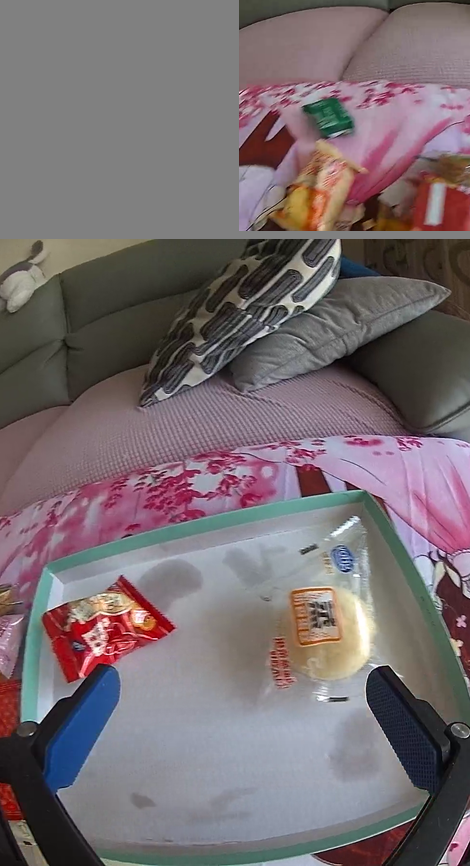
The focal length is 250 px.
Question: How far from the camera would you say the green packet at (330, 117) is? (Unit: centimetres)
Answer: around 29.7 cm

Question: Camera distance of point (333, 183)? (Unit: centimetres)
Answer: around 21.9 cm

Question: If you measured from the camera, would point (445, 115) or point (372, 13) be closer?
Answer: point (445, 115)

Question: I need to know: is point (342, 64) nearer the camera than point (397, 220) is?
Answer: no

